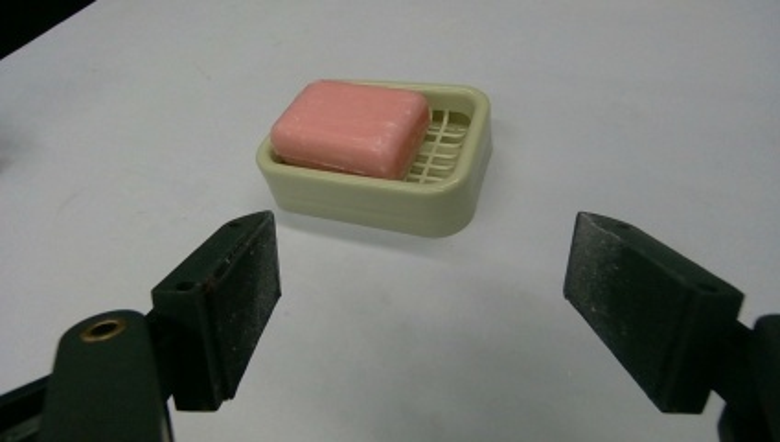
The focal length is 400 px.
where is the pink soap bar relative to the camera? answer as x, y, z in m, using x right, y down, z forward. (-0.020, -0.047, 0.204)
